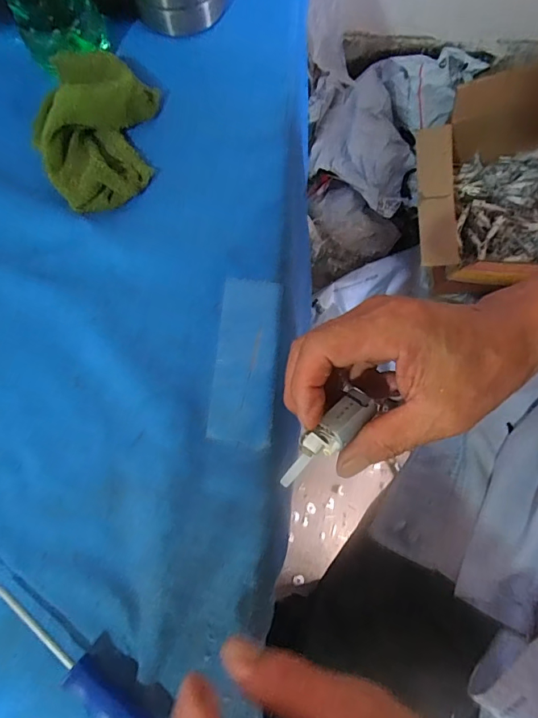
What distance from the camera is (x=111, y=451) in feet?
0.956

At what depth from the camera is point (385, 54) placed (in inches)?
33.28

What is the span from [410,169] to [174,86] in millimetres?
684

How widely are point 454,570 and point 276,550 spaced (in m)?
0.129

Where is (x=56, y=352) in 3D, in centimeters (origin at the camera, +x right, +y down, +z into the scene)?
(-14.3, -0.4, 30.5)

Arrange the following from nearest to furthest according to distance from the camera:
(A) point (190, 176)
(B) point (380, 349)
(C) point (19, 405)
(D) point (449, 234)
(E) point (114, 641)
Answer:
(B) point (380, 349), (E) point (114, 641), (C) point (19, 405), (A) point (190, 176), (D) point (449, 234)

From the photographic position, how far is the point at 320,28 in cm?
73.8

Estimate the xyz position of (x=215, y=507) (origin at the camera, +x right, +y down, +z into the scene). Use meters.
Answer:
(-0.033, 0.092, 0.281)

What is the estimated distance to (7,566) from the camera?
0.271m

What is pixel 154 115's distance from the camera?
1.164 feet

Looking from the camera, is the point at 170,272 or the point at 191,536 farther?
the point at 170,272

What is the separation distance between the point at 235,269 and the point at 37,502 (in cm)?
20.0

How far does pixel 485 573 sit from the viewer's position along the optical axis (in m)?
0.299

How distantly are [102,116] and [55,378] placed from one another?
19.5 centimetres

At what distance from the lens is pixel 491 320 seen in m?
0.239

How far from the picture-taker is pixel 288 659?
0.204 metres

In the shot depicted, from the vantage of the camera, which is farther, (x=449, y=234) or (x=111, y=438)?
(x=449, y=234)

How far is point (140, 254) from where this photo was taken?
0.324 metres

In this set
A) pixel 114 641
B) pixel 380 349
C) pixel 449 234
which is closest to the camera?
pixel 380 349

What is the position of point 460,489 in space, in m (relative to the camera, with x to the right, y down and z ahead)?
(0.142, 0.096, 0.336)

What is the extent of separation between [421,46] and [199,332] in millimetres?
809

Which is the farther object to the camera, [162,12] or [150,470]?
[162,12]

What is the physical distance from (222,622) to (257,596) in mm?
24
